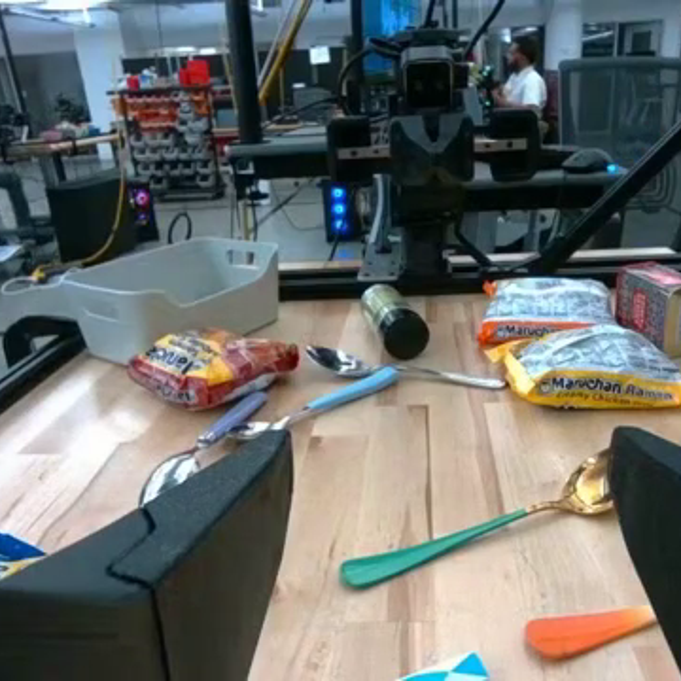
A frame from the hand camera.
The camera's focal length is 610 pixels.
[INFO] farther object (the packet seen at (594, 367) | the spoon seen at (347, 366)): The spoon
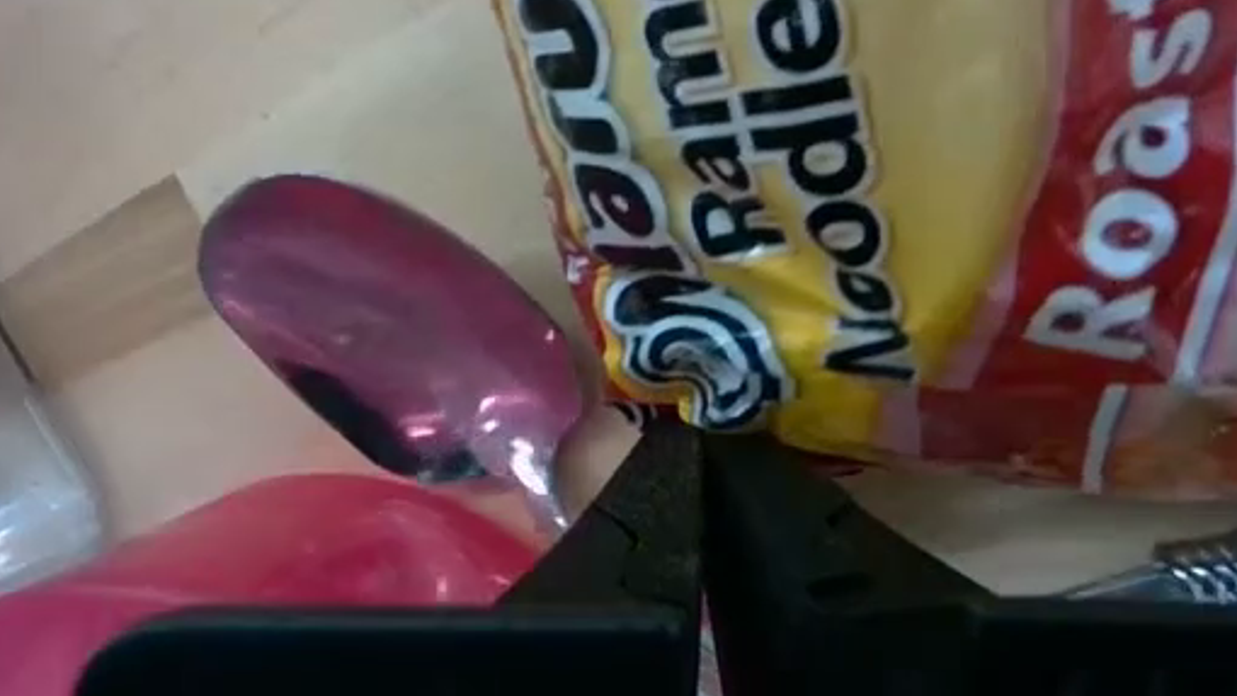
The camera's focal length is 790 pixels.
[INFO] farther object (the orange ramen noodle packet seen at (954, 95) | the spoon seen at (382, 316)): The spoon
